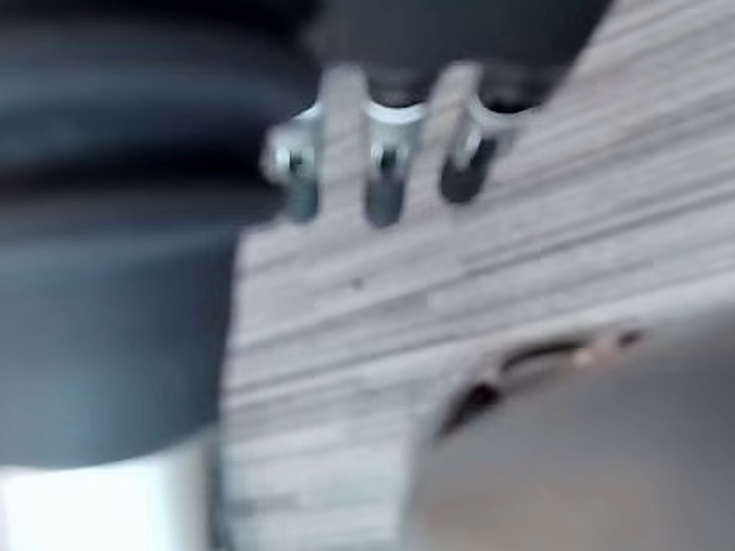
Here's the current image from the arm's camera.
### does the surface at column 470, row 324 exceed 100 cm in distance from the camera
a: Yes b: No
b

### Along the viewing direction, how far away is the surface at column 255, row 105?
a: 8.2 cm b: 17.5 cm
a

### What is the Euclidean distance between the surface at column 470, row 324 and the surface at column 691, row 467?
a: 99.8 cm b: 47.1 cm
b

